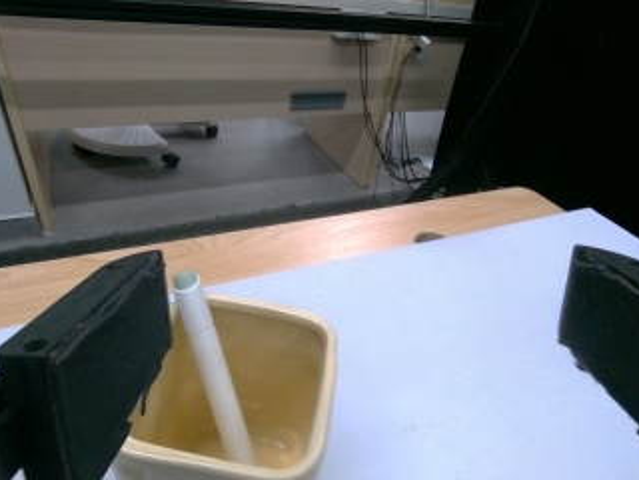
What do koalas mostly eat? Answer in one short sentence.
Koalas mostly eat eucalyptus leaves.

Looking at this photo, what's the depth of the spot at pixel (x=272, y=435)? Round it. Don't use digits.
Twenty-six centimetres.

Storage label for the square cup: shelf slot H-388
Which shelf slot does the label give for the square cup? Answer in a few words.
Slot H-388

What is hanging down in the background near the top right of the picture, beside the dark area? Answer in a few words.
Some dark cables

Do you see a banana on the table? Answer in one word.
No

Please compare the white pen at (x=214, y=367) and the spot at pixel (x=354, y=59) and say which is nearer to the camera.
The white pen at (x=214, y=367).

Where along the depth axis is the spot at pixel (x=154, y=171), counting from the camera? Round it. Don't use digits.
One hundred sixty-nine centimetres.

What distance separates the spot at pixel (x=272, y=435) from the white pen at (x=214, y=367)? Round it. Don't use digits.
Nine centimetres.

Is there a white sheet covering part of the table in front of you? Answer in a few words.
Yes, there is.

